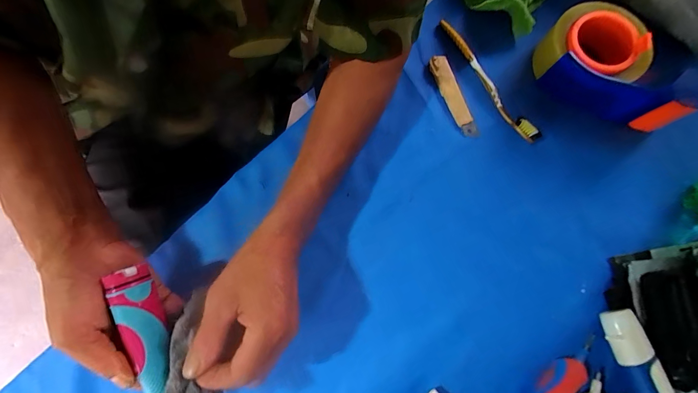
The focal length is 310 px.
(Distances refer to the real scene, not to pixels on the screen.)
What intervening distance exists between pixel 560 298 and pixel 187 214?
45.6 cm

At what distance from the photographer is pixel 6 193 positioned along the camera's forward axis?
266 mm

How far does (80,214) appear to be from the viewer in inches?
11.21

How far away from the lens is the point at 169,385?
0.810 ft

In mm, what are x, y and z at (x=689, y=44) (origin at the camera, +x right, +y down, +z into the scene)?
(362, -162, 334)

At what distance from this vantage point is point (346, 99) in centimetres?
31.3

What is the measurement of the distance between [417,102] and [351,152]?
0.400 feet

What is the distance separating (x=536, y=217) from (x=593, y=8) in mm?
246

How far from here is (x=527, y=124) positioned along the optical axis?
356 mm

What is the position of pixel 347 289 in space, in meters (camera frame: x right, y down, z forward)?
(-0.001, 0.102, 0.343)

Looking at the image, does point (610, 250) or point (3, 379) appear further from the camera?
point (3, 379)

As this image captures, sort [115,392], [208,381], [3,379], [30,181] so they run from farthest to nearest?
[3,379] > [115,392] > [30,181] > [208,381]

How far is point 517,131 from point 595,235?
0.473 ft

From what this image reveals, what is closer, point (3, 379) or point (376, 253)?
point (376, 253)

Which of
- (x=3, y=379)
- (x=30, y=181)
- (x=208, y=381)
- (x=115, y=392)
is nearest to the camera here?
(x=208, y=381)

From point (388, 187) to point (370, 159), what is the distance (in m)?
0.04

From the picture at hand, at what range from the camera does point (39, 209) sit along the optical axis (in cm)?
26.9

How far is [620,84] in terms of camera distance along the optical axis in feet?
1.07

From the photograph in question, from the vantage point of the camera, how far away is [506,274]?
1.190 feet

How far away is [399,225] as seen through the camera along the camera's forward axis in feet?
1.19

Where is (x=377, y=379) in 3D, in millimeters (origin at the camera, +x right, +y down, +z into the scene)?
(30, 192, 330)

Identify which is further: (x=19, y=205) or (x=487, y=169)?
(x=487, y=169)

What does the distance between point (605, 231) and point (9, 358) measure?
1.34 metres
